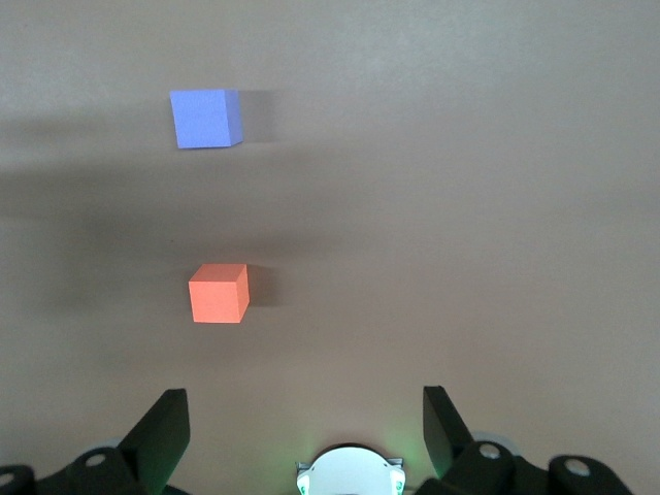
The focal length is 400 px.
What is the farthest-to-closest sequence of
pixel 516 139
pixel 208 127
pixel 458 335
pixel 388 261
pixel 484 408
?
pixel 484 408, pixel 458 335, pixel 388 261, pixel 516 139, pixel 208 127

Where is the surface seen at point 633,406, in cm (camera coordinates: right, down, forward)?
(48.5, 25.4, 63.7)

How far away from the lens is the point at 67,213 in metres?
0.541

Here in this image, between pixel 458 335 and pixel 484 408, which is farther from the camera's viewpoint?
pixel 484 408

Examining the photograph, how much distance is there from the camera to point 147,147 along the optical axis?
0.507m

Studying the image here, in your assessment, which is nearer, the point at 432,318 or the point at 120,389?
the point at 432,318

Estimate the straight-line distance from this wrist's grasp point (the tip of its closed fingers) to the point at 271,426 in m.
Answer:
0.566

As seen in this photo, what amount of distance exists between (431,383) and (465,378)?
0.175 ft

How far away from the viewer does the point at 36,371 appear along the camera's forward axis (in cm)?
63.9

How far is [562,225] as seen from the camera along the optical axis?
530 mm

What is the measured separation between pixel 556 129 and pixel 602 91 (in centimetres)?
6.3

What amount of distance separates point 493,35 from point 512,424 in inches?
22.97

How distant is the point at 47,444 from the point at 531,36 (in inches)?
38.08

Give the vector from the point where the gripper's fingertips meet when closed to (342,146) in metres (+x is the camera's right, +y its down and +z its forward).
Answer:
(0.024, -0.188, 0.337)

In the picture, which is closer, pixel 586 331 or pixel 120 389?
pixel 586 331

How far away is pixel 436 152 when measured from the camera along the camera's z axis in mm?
500

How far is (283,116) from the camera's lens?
1.604 ft

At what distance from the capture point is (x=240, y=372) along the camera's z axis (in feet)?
2.068

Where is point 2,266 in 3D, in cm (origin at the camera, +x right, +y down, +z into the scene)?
(-47.7, 2.5, 57.2)

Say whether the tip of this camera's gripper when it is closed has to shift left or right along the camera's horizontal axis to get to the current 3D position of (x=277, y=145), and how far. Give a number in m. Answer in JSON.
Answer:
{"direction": "left", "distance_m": 0.058}

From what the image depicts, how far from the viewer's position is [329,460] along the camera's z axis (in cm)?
66.5

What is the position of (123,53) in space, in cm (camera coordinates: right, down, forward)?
(-24.7, -23.2, 46.7)

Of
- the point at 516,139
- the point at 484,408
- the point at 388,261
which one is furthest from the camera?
the point at 484,408

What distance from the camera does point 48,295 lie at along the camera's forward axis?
23.15 inches

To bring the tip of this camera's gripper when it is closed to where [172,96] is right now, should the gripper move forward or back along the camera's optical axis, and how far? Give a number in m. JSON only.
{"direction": "forward", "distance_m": 0.261}

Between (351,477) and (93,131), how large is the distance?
2.058 ft

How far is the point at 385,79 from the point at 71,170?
0.419 metres
